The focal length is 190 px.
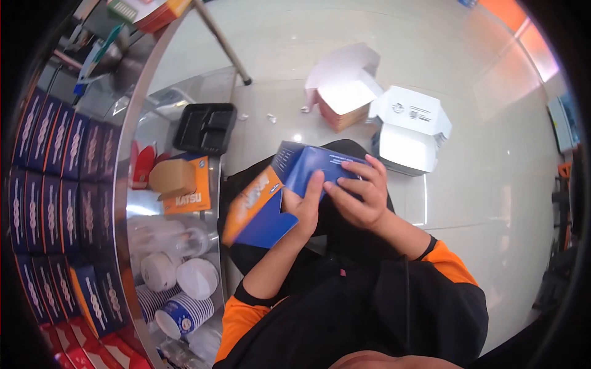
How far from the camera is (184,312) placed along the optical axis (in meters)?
0.41

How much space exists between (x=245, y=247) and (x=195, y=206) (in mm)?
219

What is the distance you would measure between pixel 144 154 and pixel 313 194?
674 millimetres

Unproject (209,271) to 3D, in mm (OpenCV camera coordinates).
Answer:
(-260, 243, 500)

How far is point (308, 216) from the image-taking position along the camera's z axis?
0.23m

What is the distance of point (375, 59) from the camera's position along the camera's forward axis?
17.93 inches

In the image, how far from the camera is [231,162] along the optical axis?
27.58 inches

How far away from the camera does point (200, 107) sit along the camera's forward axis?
557mm

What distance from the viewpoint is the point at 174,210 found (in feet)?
1.88

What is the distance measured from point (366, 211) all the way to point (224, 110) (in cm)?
52.9

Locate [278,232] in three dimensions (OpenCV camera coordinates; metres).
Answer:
(-0.020, 0.048, 0.217)

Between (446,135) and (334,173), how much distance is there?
19.93 inches

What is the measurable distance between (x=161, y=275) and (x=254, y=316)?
36.4cm

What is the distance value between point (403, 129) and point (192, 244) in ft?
2.52

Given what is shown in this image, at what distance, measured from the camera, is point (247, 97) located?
71.4 centimetres

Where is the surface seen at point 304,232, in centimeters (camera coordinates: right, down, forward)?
(1.2, 5.5, 25.0)

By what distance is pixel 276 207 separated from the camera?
0.23 meters

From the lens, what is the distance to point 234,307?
0.30 meters
